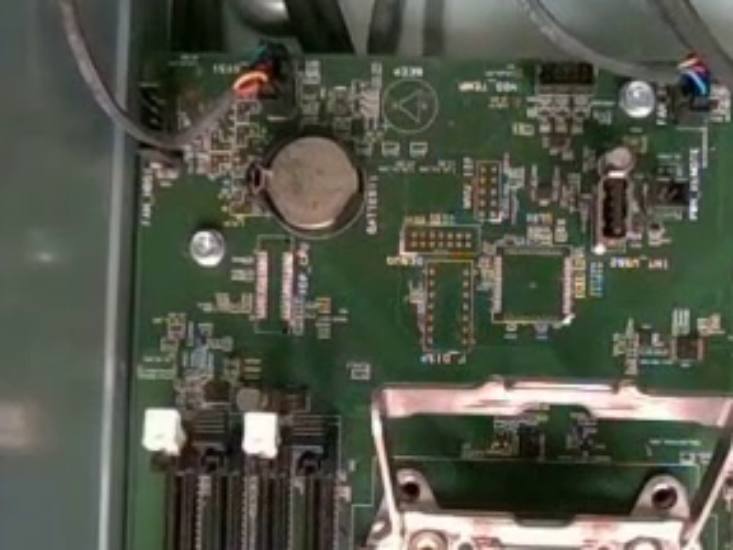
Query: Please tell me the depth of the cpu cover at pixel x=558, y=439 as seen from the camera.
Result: approximately 8.5 inches
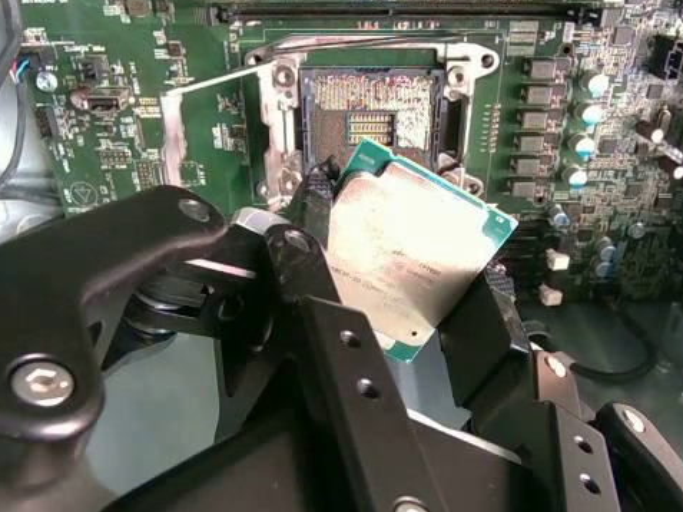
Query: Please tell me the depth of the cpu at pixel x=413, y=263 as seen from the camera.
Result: approximately 5.6 inches
